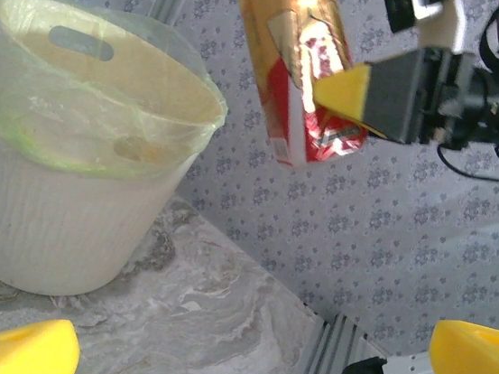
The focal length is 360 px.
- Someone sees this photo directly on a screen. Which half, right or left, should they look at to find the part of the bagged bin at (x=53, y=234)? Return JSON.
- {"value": "left"}
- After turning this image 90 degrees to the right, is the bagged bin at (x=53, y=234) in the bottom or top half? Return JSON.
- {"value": "top"}
